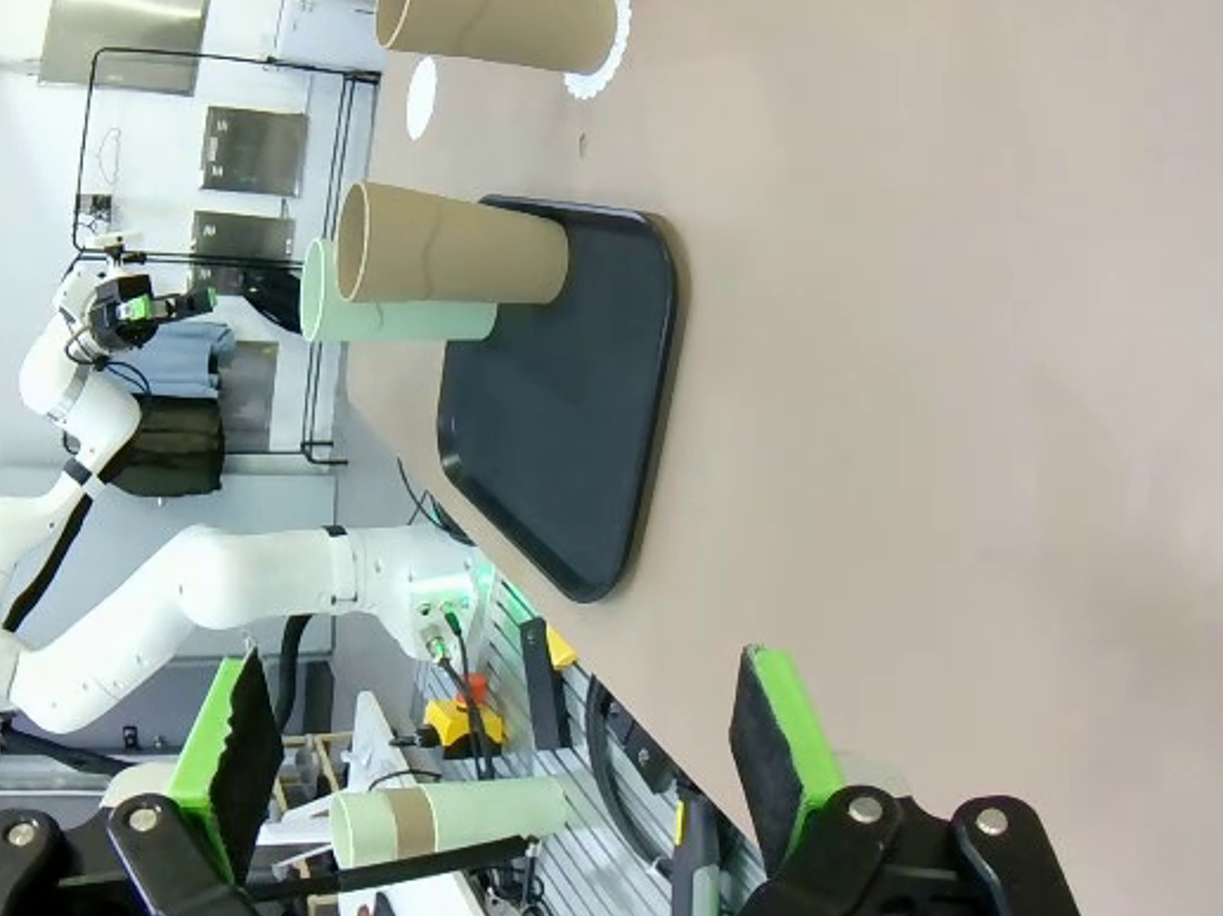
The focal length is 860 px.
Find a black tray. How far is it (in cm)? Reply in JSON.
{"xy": [547, 422], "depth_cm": 64.8}
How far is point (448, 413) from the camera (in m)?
0.819
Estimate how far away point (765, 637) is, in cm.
42.5
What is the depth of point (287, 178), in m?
4.145
